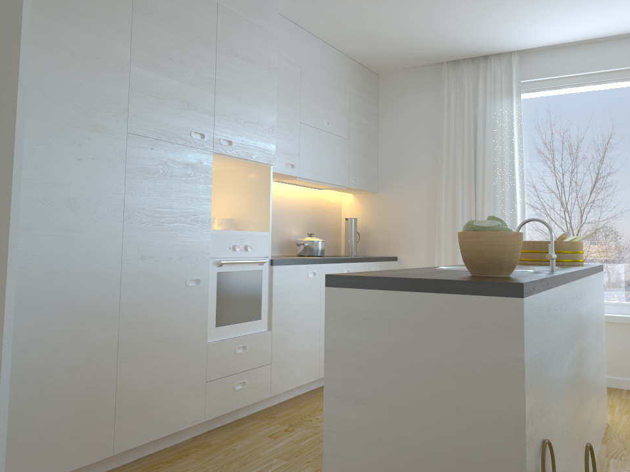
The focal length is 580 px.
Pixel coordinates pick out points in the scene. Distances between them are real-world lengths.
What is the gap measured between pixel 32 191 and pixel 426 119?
380 centimetres

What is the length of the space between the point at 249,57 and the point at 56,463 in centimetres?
235

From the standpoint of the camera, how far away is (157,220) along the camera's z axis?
2.83 metres

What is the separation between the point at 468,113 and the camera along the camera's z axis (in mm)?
5001

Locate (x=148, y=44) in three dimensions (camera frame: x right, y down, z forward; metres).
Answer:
(-0.81, -0.93, 2.75)

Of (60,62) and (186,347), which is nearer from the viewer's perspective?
(60,62)

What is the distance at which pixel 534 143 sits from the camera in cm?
486

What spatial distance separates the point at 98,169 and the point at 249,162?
112 centimetres

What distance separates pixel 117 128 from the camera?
103 inches

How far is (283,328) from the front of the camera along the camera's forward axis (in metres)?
3.78

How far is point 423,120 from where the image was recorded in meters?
5.28

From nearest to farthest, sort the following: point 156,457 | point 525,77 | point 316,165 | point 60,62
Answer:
point 60,62, point 156,457, point 316,165, point 525,77

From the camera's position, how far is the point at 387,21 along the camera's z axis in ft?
13.7

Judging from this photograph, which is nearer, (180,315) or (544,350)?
(544,350)

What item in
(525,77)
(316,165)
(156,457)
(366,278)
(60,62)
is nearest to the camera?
(366,278)

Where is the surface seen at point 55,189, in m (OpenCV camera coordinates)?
(-1.06, -0.19, 2.35)

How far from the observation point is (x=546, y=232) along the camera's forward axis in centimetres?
481

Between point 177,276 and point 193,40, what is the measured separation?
49.3 inches

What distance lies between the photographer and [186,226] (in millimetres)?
2998

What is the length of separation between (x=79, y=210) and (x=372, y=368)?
1.45 meters

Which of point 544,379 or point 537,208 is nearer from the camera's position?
point 544,379

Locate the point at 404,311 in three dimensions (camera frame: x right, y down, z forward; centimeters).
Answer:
(26, 22, 170)

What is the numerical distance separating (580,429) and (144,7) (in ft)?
8.96
